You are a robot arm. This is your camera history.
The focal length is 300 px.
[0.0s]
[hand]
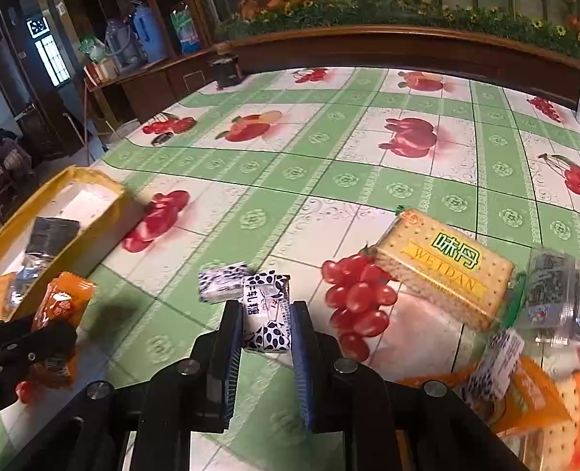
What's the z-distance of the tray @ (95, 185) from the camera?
31.7 cm

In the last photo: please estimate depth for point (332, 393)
7.0 cm

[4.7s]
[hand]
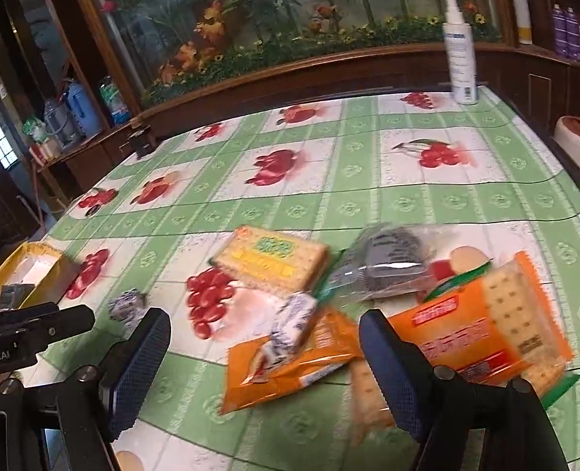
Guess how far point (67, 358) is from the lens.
21.7 cm

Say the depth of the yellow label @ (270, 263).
22.2 cm

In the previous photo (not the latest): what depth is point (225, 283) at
18.8 cm

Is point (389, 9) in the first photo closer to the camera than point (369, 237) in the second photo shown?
no

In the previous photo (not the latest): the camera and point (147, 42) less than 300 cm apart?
yes

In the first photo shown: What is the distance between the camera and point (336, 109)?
36.6 cm

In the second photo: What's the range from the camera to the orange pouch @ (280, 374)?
14.3 cm

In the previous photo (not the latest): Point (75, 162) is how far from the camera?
266.2 cm

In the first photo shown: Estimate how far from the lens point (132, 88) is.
139.6 cm

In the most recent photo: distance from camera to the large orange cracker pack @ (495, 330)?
11.5 cm

